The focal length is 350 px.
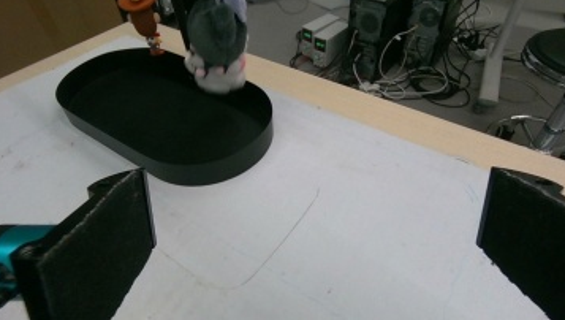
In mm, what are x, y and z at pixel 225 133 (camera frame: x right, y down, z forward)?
(-64, -29, 388)

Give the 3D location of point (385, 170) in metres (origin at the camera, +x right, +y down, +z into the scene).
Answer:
(0.101, 0.010, 0.340)

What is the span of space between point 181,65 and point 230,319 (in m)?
0.343

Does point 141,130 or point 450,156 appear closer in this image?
point 450,156

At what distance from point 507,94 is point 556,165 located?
53.17 inches

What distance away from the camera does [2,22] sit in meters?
1.512

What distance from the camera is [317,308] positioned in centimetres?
24.7

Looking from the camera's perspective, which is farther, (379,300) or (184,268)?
(184,268)

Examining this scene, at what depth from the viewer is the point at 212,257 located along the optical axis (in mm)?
280

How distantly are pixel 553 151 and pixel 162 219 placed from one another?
3.918 feet

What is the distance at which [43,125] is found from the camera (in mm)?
417

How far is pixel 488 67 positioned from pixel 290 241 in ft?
5.159

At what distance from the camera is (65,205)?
326mm

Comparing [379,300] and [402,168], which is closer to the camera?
[379,300]

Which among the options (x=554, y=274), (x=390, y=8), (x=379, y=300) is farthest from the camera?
(x=390, y=8)

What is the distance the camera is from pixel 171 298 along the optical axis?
0.256 metres

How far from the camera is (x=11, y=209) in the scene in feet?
1.066

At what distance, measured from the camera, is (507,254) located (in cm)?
8.4

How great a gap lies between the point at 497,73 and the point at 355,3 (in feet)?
2.209

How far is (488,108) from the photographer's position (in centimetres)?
137.4

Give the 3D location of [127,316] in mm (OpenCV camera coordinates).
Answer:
(-114, 115, 247)

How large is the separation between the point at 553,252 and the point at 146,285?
10.38 inches

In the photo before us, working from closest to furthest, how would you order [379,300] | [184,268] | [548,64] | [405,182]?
[379,300]
[184,268]
[405,182]
[548,64]
